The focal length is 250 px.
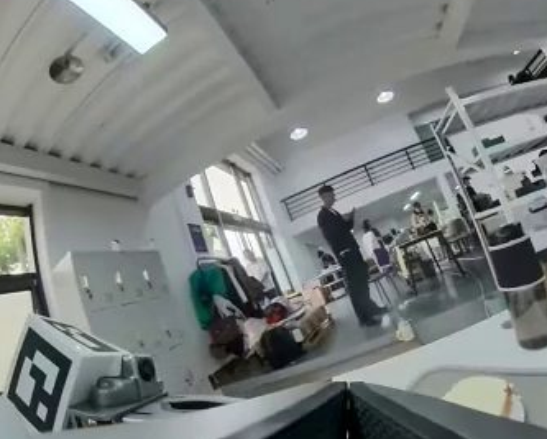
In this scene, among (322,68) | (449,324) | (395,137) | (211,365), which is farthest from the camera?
(395,137)

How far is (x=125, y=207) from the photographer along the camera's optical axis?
292.3 centimetres

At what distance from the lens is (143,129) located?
2468mm

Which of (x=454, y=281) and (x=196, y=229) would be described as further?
(x=196, y=229)

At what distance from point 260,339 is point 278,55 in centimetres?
287.6

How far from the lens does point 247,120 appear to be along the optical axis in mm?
2648

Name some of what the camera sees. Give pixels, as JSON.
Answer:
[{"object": "bread", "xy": [485, 400]}]

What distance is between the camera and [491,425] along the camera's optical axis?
0.037 meters

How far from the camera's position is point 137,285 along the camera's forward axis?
6.911 feet

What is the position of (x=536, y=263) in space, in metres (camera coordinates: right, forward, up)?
(0.464, 0.278, -0.063)

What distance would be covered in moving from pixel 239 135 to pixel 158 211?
154.8 cm

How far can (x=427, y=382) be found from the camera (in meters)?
0.366

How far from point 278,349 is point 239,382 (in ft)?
1.946

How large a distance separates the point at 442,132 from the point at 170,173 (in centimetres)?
295.9

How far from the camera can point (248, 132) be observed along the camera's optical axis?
8.731 ft

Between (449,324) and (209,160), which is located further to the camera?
(209,160)

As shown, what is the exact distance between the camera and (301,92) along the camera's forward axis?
247.6 cm

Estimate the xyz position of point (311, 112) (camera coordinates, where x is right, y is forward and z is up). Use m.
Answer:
(0.351, 2.554, 1.127)
